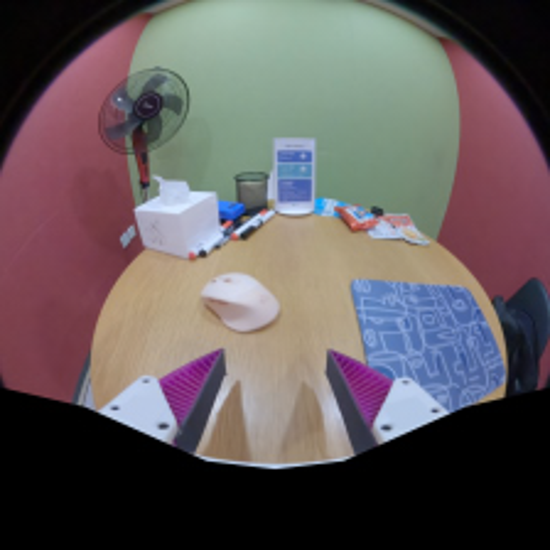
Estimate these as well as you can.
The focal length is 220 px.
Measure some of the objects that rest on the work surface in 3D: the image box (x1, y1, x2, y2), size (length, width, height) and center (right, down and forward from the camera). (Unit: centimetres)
pink computer mouse: [201, 273, 280, 331], [9.2, 5.6, 4.1], [-4.5, 3.5, 27.0] cm

